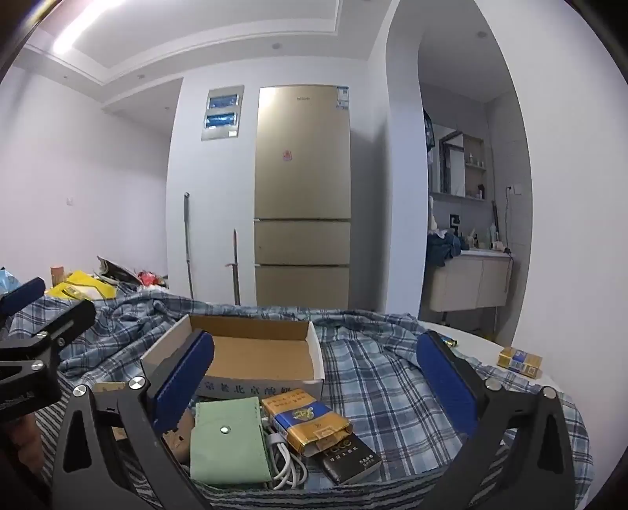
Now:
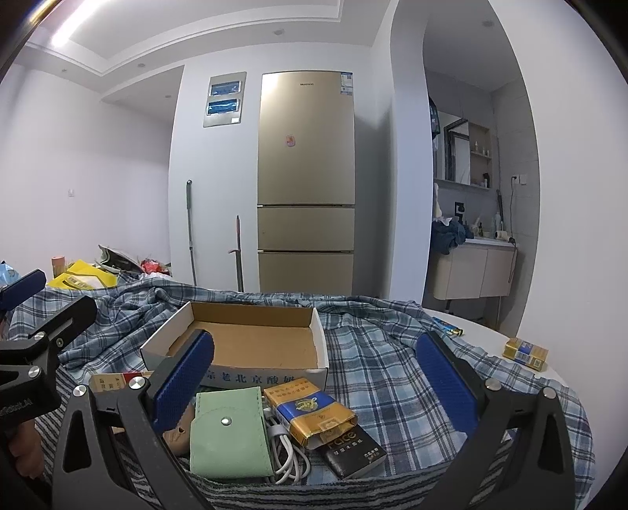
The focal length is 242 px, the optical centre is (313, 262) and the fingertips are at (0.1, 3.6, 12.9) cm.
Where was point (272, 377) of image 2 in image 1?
[269, 388]
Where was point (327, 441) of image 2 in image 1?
[323, 448]
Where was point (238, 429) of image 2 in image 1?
[237, 437]
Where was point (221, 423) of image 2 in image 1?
[221, 431]
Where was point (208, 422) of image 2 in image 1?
[207, 431]
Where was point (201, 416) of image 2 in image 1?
[201, 425]
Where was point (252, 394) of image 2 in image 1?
[251, 404]
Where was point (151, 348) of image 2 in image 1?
[151, 359]
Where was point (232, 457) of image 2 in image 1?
[231, 464]
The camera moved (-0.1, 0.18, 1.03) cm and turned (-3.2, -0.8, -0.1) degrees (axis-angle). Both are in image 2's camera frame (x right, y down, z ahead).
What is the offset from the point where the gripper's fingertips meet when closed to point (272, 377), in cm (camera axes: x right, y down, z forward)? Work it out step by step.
Match in image 1: (269, 388)
Lens distortion: too large to triangulate
Depth by eye ≈ 24.8 cm
Right of the camera ≈ -4.6 cm
Down from the camera ≈ 13.0 cm
From the fingertips = (right, down, depth) - fingertips = (-4.6, 13.0, 24.8) - (0.1, 3.6, 12.9) = (-4.7, 9.4, 11.9) cm
Would the fingertips close on that exact spot? no
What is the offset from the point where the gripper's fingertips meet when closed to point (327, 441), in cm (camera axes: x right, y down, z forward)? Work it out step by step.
Match in image 1: (323, 448)
Lens distortion: too large to triangulate
Depth by eye ≈ 16.3 cm
Right of the camera ≈ 1.2 cm
Down from the camera ≈ 15.2 cm
From the fingertips = (right, down, depth) - fingertips = (1.2, 15.2, 16.3) - (0.1, 3.6, 12.9) = (1.1, 11.6, 3.4) cm
Would the fingertips close on that exact spot? no
